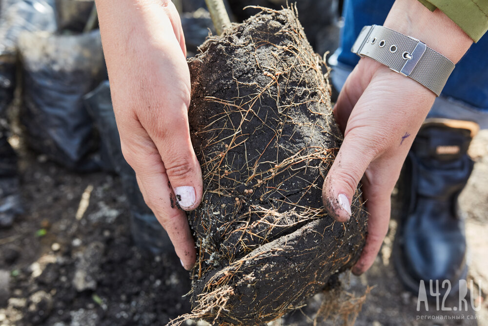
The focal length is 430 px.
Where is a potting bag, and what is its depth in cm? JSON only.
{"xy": [60, 95], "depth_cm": 73.4}
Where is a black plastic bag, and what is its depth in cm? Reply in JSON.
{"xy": [127, 176], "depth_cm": 59.8}
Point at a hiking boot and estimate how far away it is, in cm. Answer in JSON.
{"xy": [435, 206], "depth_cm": 66.2}
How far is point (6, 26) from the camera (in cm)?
76.4
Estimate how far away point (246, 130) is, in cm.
41.7
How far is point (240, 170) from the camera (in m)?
0.411
